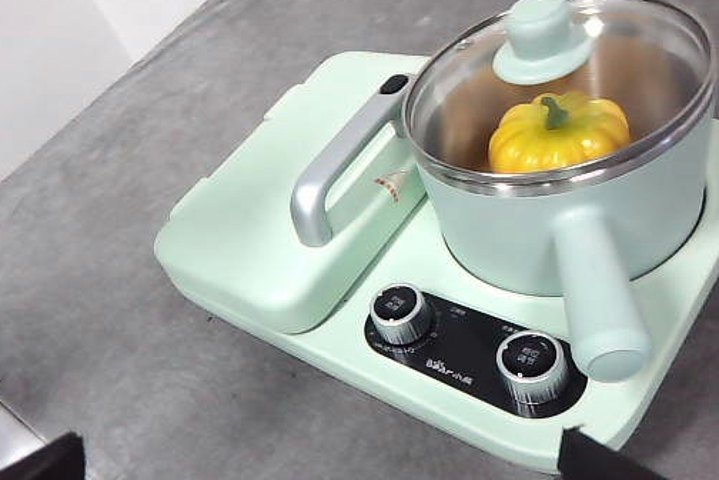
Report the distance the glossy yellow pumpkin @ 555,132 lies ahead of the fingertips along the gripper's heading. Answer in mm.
277
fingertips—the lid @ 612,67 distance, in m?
0.341
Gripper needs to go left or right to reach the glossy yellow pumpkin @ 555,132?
right
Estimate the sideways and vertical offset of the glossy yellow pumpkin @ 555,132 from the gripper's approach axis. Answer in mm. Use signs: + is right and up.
135, 27
